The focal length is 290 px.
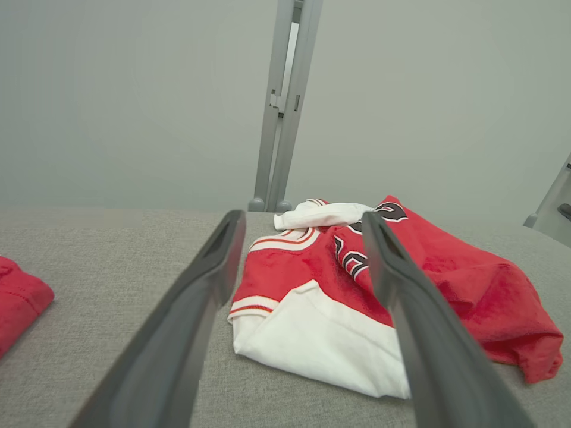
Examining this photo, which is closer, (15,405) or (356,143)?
(15,405)

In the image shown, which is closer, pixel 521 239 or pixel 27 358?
pixel 27 358

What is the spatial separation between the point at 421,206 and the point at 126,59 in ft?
2.651

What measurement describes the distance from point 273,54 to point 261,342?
1.822 ft

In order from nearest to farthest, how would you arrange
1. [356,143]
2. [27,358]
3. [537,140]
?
1. [27,358]
2. [356,143]
3. [537,140]

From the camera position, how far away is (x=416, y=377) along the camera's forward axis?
0.063 meters

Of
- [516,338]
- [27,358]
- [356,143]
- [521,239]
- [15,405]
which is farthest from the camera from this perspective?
[356,143]

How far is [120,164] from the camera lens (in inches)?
24.73

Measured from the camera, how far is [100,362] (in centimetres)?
19.7

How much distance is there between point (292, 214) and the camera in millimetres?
379

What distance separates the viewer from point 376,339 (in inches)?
8.43

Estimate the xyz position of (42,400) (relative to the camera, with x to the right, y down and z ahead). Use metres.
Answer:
(-0.144, 0.111, 0.172)

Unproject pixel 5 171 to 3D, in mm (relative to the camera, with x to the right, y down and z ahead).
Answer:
(-571, -87, 586)

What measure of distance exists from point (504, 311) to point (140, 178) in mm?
673

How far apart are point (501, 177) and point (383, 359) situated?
0.904 m

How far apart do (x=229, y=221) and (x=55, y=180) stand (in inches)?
27.61

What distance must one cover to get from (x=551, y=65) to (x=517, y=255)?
2.048 feet

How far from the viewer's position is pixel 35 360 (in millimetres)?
190

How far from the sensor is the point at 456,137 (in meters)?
0.749

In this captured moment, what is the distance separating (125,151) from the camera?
2.021 ft

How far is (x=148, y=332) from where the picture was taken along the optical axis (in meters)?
0.063

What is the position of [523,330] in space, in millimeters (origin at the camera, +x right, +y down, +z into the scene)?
(192, 94, 226)

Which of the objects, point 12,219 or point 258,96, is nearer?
point 12,219
